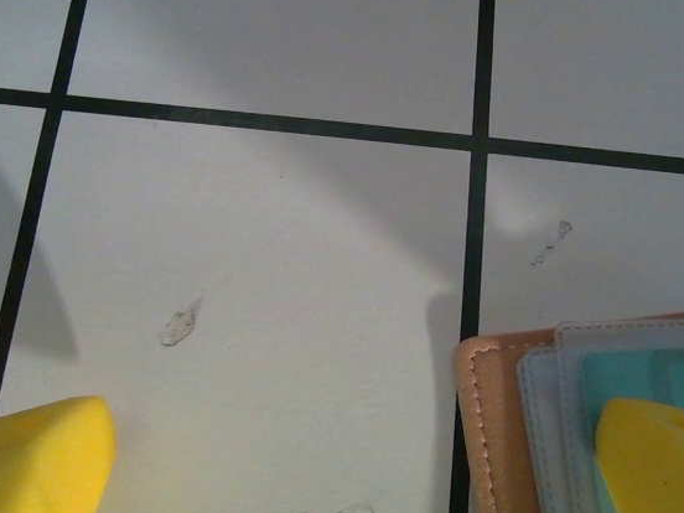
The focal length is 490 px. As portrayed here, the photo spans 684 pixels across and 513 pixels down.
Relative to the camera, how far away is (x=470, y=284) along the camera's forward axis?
0.354 ft

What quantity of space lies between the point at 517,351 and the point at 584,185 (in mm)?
41

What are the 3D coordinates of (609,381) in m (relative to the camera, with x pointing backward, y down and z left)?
(-0.098, 0.025, -0.054)

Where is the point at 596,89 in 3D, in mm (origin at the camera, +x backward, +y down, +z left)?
(-115, -40, -61)

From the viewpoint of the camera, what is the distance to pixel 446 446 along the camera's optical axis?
10.2 cm

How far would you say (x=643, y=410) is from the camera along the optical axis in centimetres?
8.4

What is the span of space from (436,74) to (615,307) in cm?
6.7

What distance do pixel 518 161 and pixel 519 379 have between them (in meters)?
0.049

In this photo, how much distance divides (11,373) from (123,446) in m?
0.029

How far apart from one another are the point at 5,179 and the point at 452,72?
0.350 ft

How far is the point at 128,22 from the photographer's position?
117 mm

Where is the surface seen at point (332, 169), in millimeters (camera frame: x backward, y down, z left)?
(-112, -20, 2)

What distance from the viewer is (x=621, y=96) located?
11.5 centimetres

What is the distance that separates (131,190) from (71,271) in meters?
0.022

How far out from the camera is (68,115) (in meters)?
0.114

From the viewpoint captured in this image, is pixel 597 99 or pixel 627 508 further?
pixel 597 99

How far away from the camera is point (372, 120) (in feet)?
0.373

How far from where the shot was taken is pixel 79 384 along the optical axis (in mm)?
104

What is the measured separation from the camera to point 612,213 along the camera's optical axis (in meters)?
0.110
